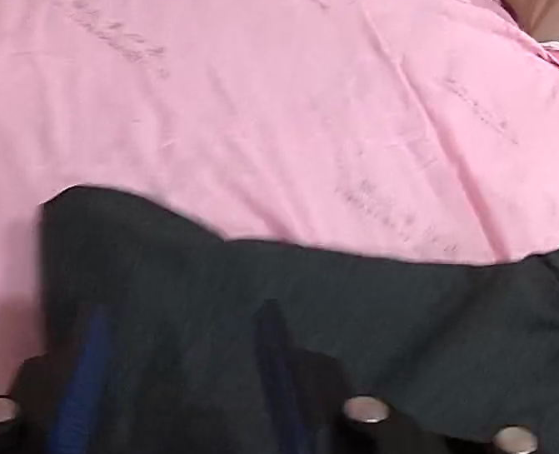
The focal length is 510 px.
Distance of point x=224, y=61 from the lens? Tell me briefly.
From the lens, point x=224, y=61 is about 35.6 cm away.
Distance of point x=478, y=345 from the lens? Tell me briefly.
From the lens, point x=478, y=345 is about 25.1 cm away.
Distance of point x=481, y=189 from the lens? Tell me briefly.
From the lens, point x=481, y=189 is about 39.7 cm away.
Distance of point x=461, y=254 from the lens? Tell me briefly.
From the lens, point x=461, y=254 is about 34.3 cm away.
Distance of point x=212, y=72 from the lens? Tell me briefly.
From the lens, point x=212, y=72 is about 34.4 cm away.
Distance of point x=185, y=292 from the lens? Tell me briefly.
From the lens, point x=185, y=292 is about 20.3 cm away.
